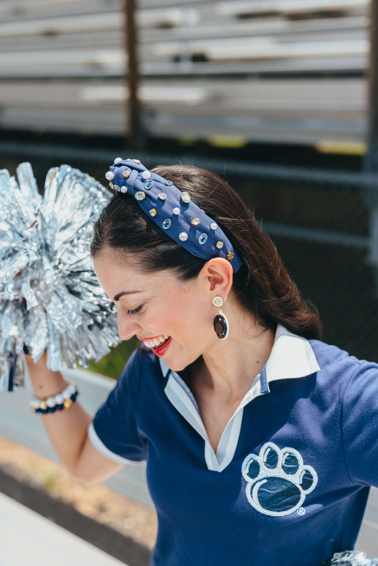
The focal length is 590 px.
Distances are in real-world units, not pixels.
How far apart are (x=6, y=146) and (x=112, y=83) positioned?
44.6 inches

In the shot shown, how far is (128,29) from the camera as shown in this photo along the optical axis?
4.73m

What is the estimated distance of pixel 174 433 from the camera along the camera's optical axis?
1332mm

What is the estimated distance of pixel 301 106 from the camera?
4160 mm

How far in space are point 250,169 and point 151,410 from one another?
2454 mm

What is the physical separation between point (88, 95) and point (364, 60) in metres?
2.60

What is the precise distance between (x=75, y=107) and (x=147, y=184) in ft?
15.6

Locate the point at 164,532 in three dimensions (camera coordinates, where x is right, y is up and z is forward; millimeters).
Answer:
(-55, -568, 1343)

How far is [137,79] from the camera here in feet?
15.9

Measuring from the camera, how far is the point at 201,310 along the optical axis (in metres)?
1.21

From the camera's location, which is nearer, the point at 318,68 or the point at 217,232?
the point at 217,232

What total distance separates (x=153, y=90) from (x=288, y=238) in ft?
6.05

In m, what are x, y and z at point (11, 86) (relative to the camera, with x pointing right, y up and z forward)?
(-1.78, 1.98, 5.94)

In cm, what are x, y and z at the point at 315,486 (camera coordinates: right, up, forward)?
(24, -40, 114)

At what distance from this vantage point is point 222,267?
1.17 m

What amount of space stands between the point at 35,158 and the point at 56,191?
5.68 meters

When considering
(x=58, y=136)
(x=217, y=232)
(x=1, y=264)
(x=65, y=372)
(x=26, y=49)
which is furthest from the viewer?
(x=58, y=136)

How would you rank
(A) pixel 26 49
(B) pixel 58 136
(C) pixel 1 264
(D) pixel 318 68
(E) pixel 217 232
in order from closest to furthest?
(E) pixel 217 232, (C) pixel 1 264, (D) pixel 318 68, (A) pixel 26 49, (B) pixel 58 136

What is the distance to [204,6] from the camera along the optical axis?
14.4 feet

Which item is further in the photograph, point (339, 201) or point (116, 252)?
point (339, 201)

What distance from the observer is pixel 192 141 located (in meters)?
6.04

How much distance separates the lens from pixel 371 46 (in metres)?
3.59

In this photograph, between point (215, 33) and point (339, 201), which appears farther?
point (339, 201)
